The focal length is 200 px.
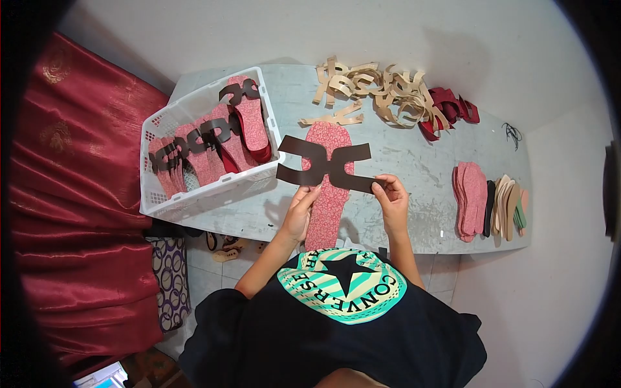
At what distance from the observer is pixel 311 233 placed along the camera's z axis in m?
0.36

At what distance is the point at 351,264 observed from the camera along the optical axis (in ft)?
0.93

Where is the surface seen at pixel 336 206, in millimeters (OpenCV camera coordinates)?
(36, 27, 350)

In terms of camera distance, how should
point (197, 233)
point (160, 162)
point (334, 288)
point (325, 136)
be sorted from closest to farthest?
point (334, 288), point (325, 136), point (160, 162), point (197, 233)

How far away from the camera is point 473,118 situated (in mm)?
635

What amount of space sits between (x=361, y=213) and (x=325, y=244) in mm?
271

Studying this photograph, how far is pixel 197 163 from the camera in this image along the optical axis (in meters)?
0.53

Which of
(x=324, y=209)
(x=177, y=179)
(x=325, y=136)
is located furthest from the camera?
(x=177, y=179)

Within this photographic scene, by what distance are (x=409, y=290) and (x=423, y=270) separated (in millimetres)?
1230

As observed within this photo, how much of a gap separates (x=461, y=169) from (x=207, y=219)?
90.6 centimetres

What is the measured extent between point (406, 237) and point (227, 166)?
1.734 ft

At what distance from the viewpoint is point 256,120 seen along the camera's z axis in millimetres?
488

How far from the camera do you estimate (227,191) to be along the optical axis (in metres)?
0.60

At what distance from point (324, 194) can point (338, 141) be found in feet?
0.31

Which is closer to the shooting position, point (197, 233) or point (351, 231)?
point (351, 231)

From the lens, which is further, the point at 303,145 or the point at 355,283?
the point at 303,145

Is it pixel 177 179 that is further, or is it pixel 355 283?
pixel 177 179

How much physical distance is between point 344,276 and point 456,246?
0.59m

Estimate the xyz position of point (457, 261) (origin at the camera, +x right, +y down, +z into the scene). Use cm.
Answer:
(119.8, 58.4, 128.5)

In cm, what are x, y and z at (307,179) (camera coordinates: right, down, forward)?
(-1.3, -2.1, 33.5)

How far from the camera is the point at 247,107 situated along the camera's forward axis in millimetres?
484

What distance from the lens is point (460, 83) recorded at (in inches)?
22.94

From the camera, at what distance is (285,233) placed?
331mm
